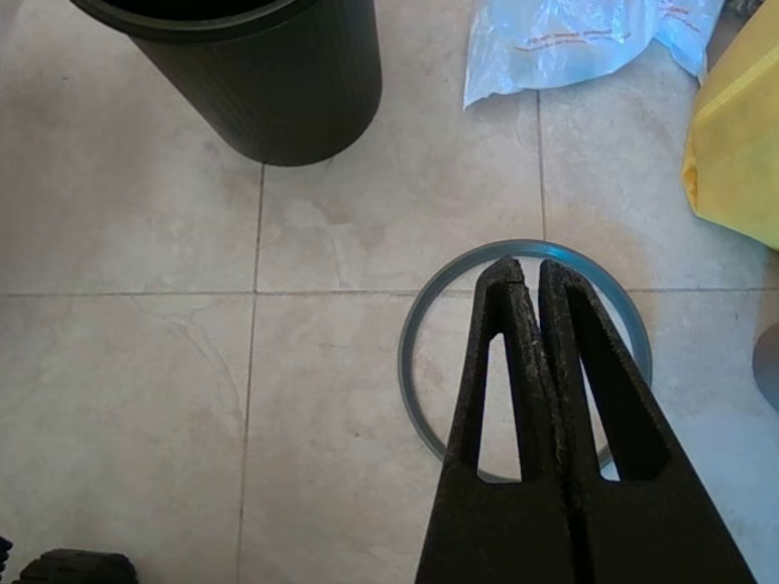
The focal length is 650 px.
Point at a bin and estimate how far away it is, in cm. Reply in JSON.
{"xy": [281, 73], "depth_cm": 51.7}
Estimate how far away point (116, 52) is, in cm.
73.4
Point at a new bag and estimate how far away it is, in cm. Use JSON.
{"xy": [593, 11], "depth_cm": 66.6}
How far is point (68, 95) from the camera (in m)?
0.720
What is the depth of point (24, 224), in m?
0.683
